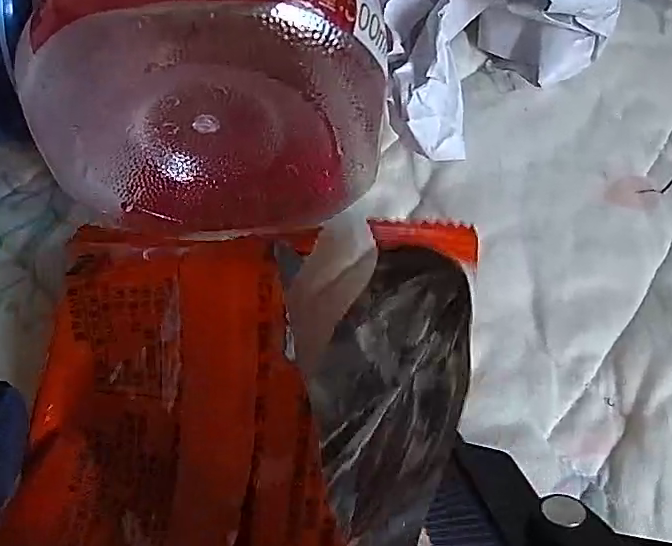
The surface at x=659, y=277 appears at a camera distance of 14 centimeters.
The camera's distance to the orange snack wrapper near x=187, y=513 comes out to 9 centimeters.
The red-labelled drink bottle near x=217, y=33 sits 9 centimeters from the camera.
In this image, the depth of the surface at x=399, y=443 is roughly 9 centimeters.
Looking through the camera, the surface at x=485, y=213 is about 15 centimeters away.
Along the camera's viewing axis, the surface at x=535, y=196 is 15 centimeters out.
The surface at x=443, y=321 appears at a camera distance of 11 centimeters.
